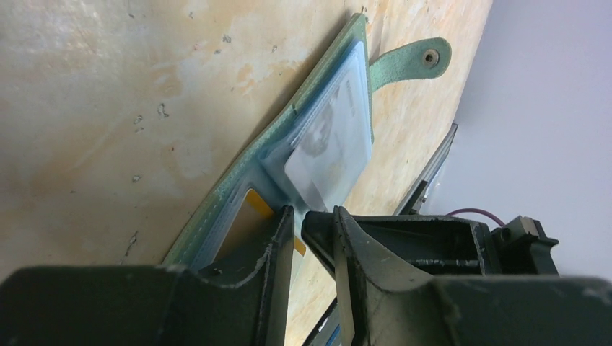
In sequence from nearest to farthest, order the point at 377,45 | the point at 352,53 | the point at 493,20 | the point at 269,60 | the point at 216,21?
the point at 216,21
the point at 269,60
the point at 352,53
the point at 377,45
the point at 493,20

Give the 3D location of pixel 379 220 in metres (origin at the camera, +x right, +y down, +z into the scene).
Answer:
(0.034, 0.023, 0.152)

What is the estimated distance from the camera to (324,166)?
15.4 centimetres

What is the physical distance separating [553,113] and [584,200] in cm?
19.1

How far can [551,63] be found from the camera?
1.748 ft

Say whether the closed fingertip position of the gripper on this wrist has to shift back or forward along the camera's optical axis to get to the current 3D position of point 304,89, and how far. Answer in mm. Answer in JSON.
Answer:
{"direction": "back", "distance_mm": 26}

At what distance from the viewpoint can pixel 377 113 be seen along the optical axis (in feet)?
0.732

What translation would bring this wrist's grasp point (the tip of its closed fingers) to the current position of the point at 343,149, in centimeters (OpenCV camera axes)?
(1.8, -3.2, 1.9)

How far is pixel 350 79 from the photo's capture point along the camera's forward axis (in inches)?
5.57

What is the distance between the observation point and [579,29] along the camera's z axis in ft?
1.612

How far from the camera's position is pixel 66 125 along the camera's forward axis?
0.212 feet

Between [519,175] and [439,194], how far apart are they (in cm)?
18.9

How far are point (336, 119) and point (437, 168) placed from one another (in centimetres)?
55.0

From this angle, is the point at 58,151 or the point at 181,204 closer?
the point at 58,151

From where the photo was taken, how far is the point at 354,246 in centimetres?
9.5

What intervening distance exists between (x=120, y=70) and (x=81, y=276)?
0.053m

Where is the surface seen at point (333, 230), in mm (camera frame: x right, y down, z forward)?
(10, 26, 142)

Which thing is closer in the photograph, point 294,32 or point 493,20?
point 294,32

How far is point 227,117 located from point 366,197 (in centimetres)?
19.9

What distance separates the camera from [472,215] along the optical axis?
2.519 feet

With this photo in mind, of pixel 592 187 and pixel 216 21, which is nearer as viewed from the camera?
pixel 216 21

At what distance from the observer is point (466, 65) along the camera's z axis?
491mm

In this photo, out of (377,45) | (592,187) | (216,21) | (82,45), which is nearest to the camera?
(82,45)

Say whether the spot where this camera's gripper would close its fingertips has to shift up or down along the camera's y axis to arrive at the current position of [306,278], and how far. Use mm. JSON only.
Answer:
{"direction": "down", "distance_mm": 58}

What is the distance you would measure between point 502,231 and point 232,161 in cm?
12.4

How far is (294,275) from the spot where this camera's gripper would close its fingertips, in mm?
72

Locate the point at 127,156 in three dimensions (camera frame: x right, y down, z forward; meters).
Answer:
(-0.046, -0.004, 0.078)
